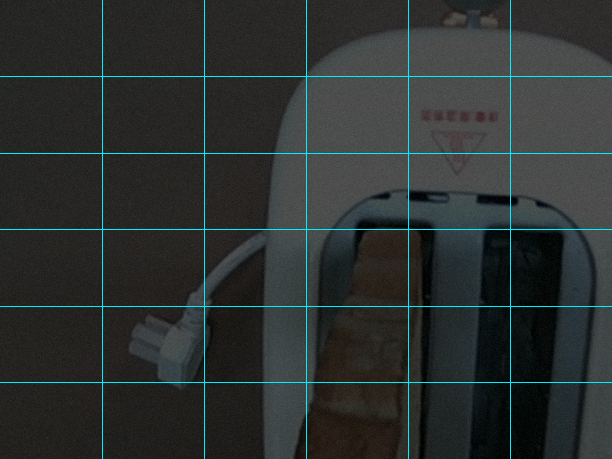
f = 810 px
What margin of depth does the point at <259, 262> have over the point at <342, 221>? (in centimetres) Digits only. 17.2
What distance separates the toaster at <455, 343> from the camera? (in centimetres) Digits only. 26.5
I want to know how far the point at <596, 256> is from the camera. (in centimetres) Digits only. 24.8
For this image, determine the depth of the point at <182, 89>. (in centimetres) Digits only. 43.2
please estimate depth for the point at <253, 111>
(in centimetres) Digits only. 42.7
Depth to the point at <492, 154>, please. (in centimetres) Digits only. 25.0
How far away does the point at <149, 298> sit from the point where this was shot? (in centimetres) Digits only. 45.0
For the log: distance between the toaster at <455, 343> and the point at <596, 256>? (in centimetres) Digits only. 5.4
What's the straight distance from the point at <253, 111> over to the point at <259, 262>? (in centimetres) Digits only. 7.8
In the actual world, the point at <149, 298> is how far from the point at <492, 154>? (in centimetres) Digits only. 25.4
